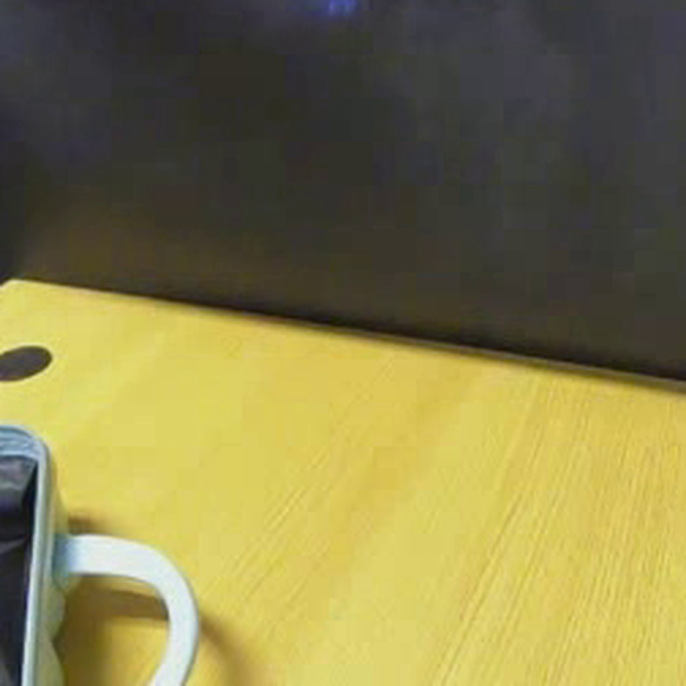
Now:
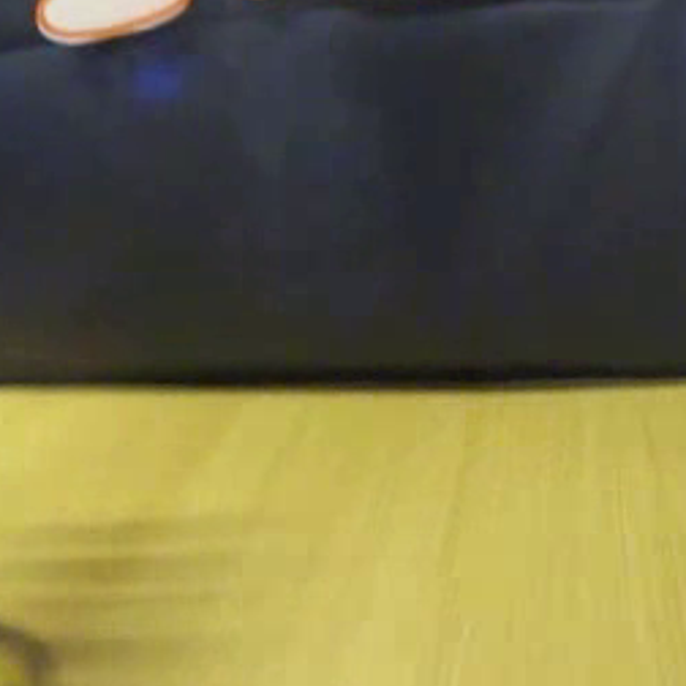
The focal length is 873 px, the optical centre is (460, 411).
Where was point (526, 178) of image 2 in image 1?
out of view
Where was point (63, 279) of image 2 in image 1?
[295, 205]
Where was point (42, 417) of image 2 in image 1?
[237, 355]
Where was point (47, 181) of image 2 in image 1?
[301, 93]
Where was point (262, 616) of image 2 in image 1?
[514, 641]
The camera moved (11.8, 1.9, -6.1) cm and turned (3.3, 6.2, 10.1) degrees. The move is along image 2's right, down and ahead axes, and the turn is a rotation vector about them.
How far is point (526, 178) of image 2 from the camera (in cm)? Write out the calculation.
Match in image 1: out of view, so can't triangulate
Depth by eye: about 60.0 cm
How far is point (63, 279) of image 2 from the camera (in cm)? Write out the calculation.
Match in image 1: (295, 205)
Lens distortion: too large to triangulate
Depth by eye: about 67.1 cm
